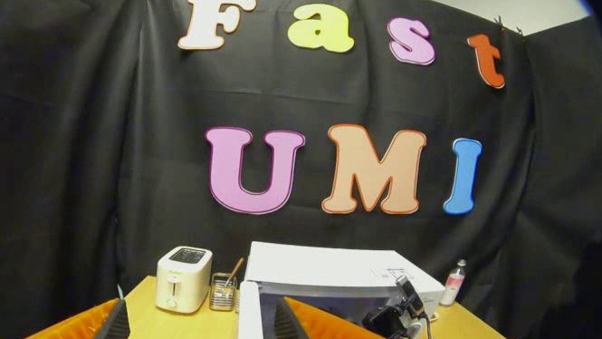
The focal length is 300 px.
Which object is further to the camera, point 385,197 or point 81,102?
point 385,197

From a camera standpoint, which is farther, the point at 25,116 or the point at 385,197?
the point at 385,197

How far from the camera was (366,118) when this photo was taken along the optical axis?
925mm

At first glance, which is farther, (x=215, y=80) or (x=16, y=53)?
(x=215, y=80)

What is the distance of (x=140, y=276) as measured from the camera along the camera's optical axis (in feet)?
2.84

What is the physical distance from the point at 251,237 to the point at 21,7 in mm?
974

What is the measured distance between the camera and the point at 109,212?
79.8 cm

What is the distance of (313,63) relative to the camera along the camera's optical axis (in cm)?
92.6

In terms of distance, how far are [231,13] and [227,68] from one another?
26.8cm

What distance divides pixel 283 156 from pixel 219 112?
0.27 meters

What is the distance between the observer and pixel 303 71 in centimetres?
92.4

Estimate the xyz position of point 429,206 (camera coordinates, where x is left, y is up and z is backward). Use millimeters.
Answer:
(-460, -135, -939)

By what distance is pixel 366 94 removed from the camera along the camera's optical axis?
3.052ft

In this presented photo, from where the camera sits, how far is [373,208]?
92.2 cm

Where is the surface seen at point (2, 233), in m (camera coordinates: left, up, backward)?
(0.590, -0.158, -0.339)

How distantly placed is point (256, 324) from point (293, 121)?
0.71 meters

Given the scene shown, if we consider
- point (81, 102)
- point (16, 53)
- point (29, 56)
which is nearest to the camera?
point (16, 53)

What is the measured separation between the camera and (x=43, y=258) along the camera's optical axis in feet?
1.52

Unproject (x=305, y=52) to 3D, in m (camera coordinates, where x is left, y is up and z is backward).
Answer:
(-0.041, 0.448, -0.926)

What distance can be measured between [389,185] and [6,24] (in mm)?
1128

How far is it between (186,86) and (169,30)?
11.36 inches

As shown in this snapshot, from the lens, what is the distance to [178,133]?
89.7cm

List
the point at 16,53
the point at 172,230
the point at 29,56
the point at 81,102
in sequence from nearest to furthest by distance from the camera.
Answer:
the point at 16,53
the point at 29,56
the point at 81,102
the point at 172,230
